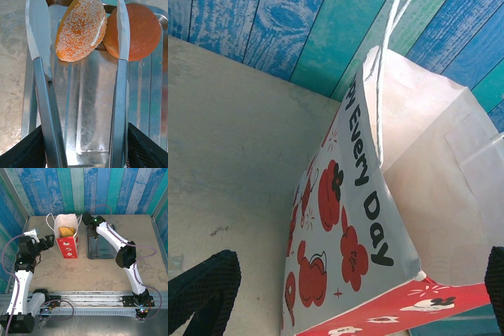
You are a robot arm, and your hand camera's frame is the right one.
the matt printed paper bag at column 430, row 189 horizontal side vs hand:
Right.
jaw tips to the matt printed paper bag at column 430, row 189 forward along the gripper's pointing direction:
0.186 meters.
